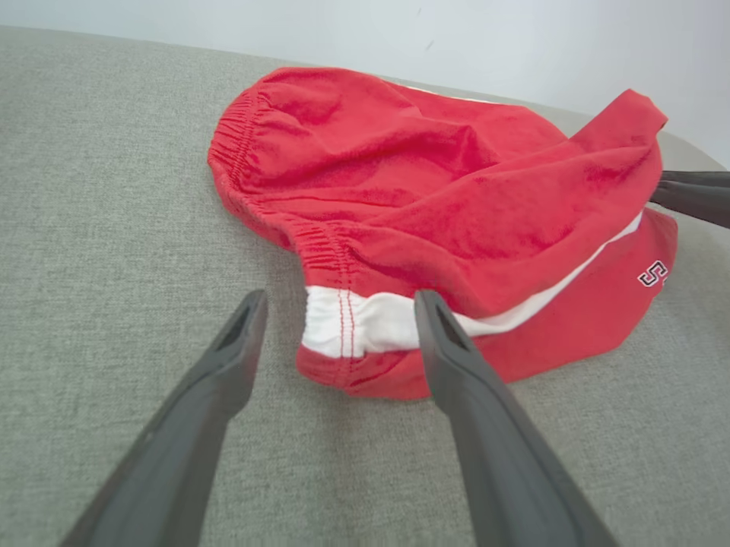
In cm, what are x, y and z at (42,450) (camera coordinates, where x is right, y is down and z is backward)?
(-9.6, 5.3, -10.2)

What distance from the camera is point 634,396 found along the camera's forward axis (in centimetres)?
18.5

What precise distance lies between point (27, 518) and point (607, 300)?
254mm

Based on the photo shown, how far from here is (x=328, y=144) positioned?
0.190 metres

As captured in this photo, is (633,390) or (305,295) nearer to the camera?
(305,295)

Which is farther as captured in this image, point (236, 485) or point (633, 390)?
point (633, 390)

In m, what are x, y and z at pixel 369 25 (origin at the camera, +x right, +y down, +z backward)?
(0.005, -0.318, -0.468)

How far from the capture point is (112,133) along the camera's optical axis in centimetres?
18.5

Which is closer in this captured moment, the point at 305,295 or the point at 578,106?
the point at 305,295

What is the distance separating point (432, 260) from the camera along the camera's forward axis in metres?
0.138

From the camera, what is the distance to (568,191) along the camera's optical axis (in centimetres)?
18.3

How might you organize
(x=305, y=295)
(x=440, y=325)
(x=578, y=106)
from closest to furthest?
1. (x=440, y=325)
2. (x=305, y=295)
3. (x=578, y=106)

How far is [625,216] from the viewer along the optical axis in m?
0.182

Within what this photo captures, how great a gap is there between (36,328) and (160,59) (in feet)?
0.759

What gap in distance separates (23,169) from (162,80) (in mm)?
116

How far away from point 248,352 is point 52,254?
0.111 meters

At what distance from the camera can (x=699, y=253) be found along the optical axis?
28.6 centimetres

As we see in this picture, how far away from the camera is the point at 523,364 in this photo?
171mm

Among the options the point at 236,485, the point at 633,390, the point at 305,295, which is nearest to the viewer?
the point at 236,485

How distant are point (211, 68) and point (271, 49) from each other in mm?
231

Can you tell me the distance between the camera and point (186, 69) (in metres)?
0.256

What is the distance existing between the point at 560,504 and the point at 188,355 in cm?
11.7

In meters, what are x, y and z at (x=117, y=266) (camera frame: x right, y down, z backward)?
(-0.098, -0.003, -0.140)
